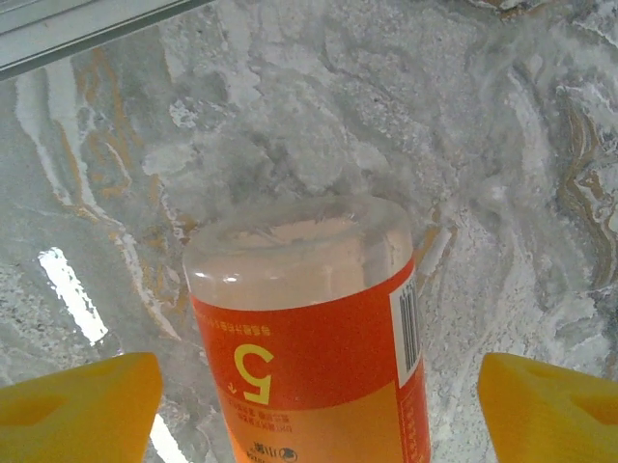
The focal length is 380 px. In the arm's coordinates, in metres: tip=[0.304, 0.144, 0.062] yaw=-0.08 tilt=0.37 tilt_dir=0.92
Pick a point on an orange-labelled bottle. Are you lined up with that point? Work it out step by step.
Orange-labelled bottle: pixel (309, 329)
Where the gripper would land: (319, 374)
Error right in the image: about -0.006 m
Error up in the image: about 0.019 m
Image right, in the arm's axes = (cos(yaw), sin(yaw)) = (cos(-0.08), sin(-0.08)) = (0.997, -0.080)
Image up, in the arm's axes = (-sin(yaw), cos(yaw)) = (0.080, 0.997)
Move = error right * image right + error up * image up = -0.006 * (0.997, -0.080) + 0.019 * (0.080, 0.997) = (-0.004, 0.019) m
Target = tip + move = (0.304, 0.144) + (-0.004, 0.019) = (0.300, 0.163) m
Length of the move = sqrt((-0.004)^2 + 0.019^2) = 0.019 m
Lined up (within 0.02 m)? 0.019 < 0.02, so yes
